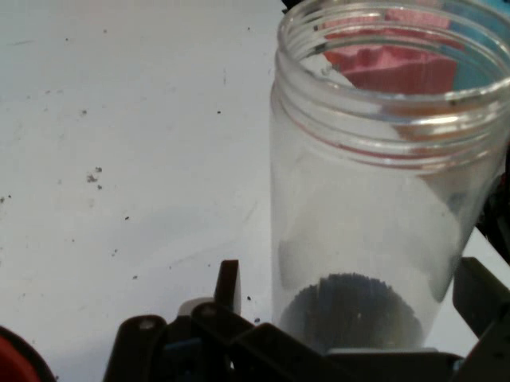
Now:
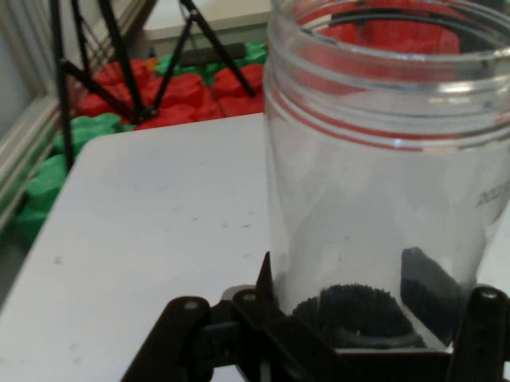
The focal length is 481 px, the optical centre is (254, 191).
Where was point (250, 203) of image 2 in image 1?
out of view
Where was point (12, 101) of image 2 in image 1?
out of view
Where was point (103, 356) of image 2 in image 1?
out of view
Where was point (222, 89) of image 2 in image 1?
out of view
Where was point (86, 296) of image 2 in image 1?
out of view
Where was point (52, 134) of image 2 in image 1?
out of view
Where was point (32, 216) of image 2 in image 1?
out of view
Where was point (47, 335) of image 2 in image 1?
out of view
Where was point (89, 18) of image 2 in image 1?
out of view
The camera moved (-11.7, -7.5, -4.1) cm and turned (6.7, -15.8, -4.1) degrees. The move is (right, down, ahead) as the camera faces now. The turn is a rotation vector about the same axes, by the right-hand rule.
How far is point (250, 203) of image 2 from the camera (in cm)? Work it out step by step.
Match in image 1: out of view, so can't triangulate
Depth by eye ≈ 57.7 cm
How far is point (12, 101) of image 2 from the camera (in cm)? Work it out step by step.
Match in image 1: out of view, so can't triangulate
Depth by eye ≈ 93.4 cm
